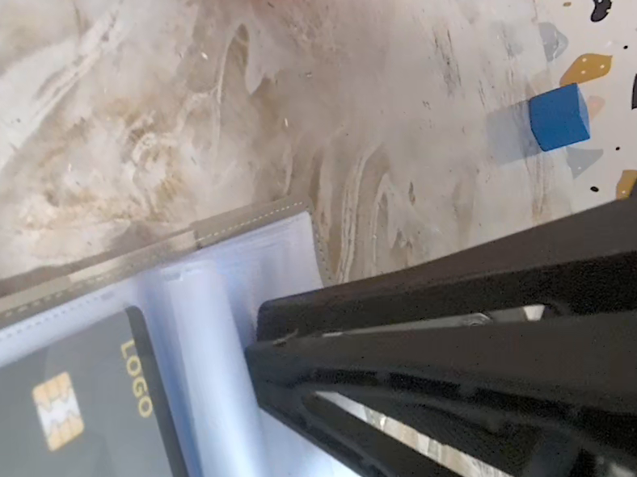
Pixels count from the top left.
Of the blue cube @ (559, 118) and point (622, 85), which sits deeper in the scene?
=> Point (622, 85).
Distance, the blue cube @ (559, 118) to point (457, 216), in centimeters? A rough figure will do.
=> ~22 cm.
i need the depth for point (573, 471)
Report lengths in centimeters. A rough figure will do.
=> ~12 cm.
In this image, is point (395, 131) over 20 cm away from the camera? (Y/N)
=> Y.
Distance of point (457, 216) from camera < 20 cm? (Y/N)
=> N.
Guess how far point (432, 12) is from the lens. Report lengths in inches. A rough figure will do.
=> ~14 in.
